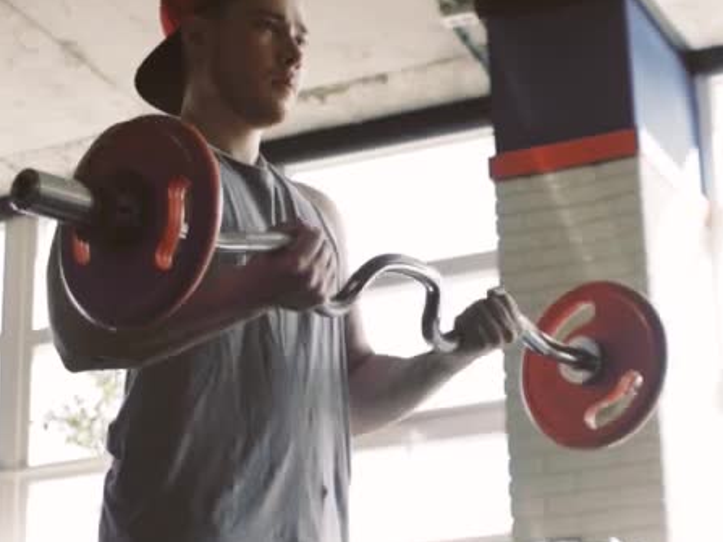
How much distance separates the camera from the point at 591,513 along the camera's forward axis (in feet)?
17.1

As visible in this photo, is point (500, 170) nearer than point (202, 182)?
No

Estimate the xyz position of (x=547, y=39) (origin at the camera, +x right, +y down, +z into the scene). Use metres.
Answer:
(0.66, -0.82, 5.82)

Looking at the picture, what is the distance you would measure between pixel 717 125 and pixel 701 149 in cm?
13

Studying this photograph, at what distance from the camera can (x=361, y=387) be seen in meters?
2.21

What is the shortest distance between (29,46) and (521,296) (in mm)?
2268

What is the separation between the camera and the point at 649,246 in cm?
545

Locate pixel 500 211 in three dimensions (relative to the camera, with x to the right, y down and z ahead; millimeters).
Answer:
(478, -206, 5669)

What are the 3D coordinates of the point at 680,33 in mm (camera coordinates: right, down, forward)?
(1208, -902, 6267)

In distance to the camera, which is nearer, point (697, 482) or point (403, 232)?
point (697, 482)

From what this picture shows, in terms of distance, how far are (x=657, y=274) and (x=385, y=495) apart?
164cm

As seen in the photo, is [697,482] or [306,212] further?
[697,482]

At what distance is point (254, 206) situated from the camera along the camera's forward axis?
2.05 metres

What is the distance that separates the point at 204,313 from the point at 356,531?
16.2 feet

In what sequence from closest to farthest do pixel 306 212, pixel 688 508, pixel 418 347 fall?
pixel 306 212
pixel 688 508
pixel 418 347

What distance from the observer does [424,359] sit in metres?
2.24

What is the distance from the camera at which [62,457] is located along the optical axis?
7428mm

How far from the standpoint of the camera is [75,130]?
715 centimetres

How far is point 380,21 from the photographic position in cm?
626

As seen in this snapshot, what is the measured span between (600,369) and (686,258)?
11.8 feet

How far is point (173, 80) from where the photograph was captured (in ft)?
7.50

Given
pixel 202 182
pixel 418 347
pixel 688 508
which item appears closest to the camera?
pixel 202 182

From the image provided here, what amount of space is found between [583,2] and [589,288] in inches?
136
